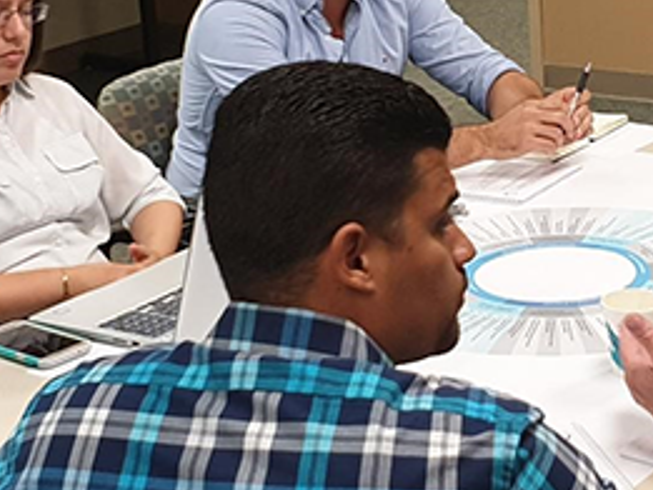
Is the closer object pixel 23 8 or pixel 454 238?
pixel 454 238

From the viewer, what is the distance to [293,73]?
1.31 metres

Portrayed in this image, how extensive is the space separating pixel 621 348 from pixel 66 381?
72 cm

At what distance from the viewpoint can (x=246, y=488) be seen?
1154mm

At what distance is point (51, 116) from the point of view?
2.78 meters

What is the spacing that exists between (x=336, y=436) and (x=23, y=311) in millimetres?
1361

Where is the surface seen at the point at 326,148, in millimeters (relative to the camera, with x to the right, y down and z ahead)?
(0, -73, 1227)

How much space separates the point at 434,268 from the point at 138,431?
26 cm

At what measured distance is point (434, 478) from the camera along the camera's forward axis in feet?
3.69

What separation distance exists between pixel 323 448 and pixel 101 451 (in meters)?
0.18

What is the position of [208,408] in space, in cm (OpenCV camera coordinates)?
(-8, 12, 118)

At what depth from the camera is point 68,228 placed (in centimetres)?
275

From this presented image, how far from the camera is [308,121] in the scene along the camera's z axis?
1.24 m

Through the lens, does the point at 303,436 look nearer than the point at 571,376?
Yes

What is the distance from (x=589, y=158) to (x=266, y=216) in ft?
5.31

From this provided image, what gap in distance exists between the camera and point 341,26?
320 cm

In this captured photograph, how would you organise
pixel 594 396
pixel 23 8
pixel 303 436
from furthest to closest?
pixel 23 8 > pixel 594 396 > pixel 303 436

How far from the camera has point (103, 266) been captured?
2482 mm

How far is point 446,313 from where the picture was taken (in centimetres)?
129

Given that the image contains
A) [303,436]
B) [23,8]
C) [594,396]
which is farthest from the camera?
[23,8]

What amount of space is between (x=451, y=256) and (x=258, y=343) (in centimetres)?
19

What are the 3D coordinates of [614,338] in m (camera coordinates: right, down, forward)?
(0.34, 0.11, 1.87)
